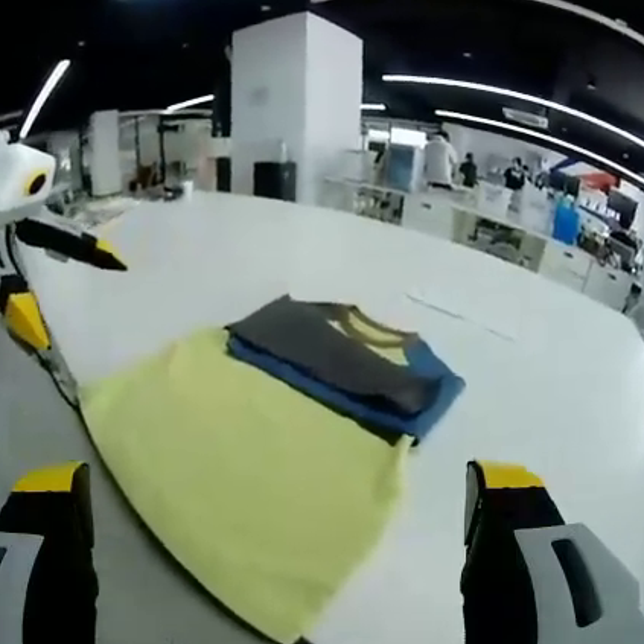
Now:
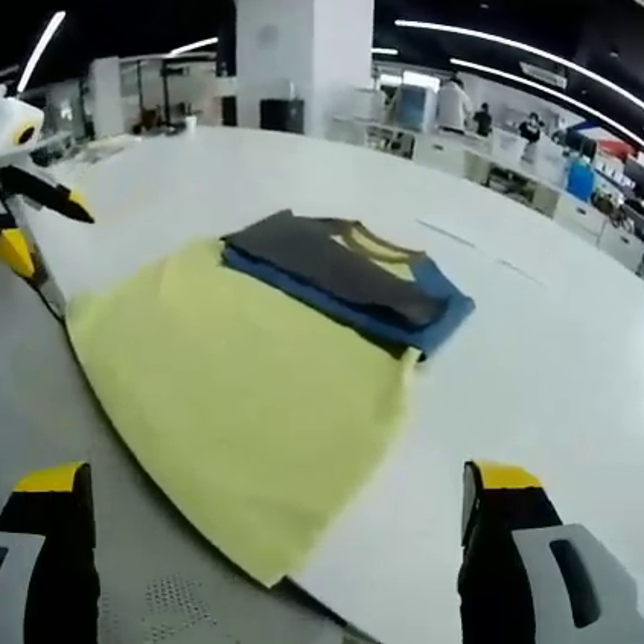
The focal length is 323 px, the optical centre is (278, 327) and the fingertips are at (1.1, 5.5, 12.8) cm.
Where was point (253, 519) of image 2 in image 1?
[268, 591]
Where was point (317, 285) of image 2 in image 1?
[317, 376]
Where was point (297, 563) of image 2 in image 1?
[310, 626]
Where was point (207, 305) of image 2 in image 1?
[216, 396]
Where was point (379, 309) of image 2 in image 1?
[376, 399]
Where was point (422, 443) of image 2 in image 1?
[418, 519]
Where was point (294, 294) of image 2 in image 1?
[297, 386]
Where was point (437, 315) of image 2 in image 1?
[430, 400]
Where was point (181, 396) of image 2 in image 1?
[196, 483]
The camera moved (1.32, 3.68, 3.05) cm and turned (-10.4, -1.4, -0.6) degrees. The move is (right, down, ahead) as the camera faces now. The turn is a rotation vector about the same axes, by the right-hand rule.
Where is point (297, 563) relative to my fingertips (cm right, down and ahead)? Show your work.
Same point in image 1: (310, 626)
Lens distortion: too large to triangulate
Depth ≈ 16.0 cm
Right of the camera ≈ 1.2 cm
Down from the camera ≈ 14.6 cm
Offset = (right, down, depth) - fingertips = (1.2, 14.6, 16.0) - (1.1, 5.5, 12.8) = (0.1, 9.1, 3.2) cm
Between the fingers? no
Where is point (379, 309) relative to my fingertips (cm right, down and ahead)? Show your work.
Same point in image 1: (376, 399)
Lens distortion: too large to triangulate
Depth ≈ 33.3 cm
Right of the camera ≈ 10.9 cm
Down from the camera ≈ -1.9 cm
Offset = (right, down, depth) - fingertips = (10.9, -1.9, 33.3) - (1.1, 5.5, 12.8) = (9.8, -7.4, 20.5) cm
Between the fingers? no
